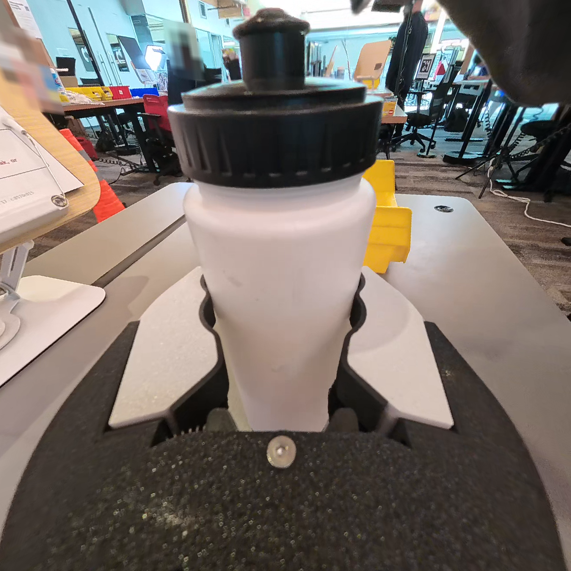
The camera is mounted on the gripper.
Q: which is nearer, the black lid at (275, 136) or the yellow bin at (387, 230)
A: The black lid is closer to the camera.
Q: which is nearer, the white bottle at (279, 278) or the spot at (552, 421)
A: The white bottle at (279, 278) is closer to the camera.
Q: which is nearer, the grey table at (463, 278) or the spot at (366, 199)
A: The spot at (366, 199) is closer to the camera.
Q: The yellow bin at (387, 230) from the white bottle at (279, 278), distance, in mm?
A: Somewhere around 255 mm.
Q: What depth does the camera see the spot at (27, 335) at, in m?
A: Looks like 0.270 m.
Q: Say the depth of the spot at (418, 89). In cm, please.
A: It's about 396.4 cm away.
